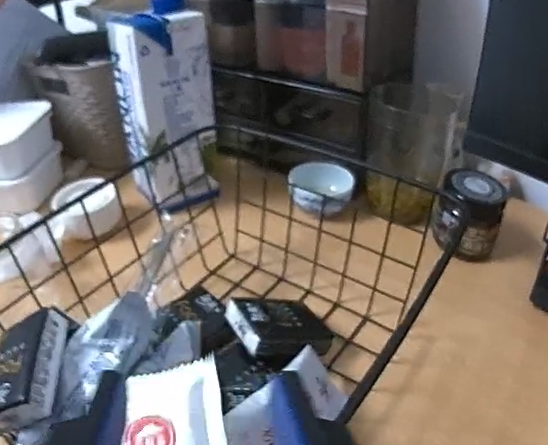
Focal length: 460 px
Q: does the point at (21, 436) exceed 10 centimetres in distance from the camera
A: yes
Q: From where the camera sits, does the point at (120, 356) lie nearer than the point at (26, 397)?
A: no
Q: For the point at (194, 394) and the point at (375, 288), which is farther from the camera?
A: The point at (375, 288), it's more distant.
